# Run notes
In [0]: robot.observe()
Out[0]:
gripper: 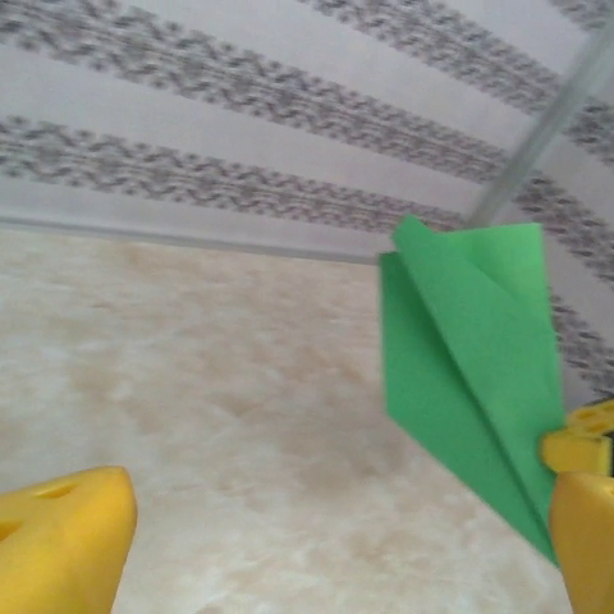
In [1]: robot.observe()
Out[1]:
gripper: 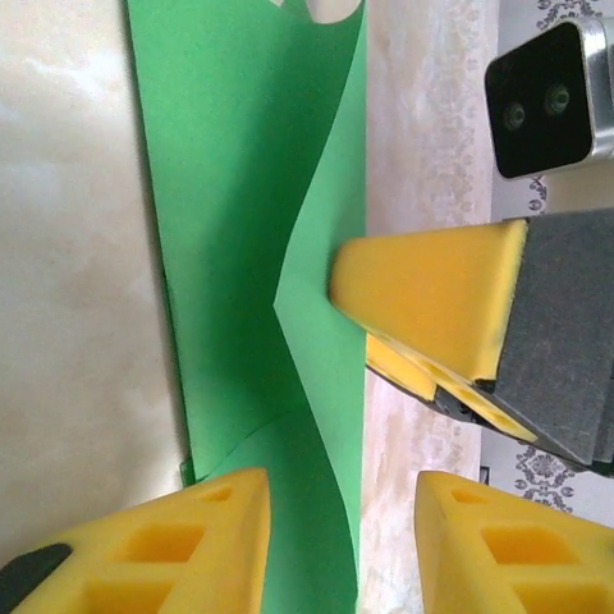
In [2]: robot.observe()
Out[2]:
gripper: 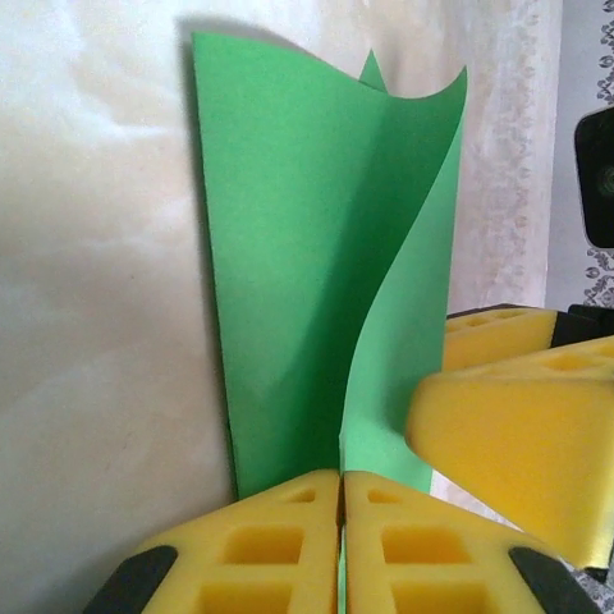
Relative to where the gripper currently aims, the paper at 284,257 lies 0.010 m to the left and 0.042 m up.
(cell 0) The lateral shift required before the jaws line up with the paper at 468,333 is 0.067 m to the right.
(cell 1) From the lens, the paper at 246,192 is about 0.115 m away.
